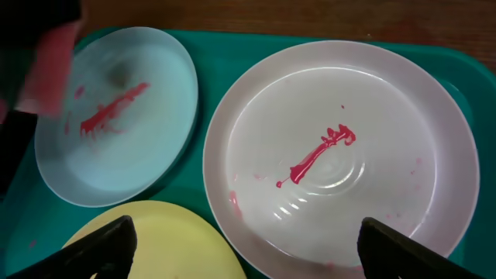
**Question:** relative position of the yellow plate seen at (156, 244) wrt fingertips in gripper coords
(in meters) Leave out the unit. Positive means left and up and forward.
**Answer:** +0.076, -0.098, +0.083

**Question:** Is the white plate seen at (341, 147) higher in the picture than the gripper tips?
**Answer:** yes

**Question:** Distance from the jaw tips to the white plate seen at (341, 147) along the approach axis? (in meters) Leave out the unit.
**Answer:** 0.103

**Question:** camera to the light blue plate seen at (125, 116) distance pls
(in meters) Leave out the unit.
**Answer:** 0.261

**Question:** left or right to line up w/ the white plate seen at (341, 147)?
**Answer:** right

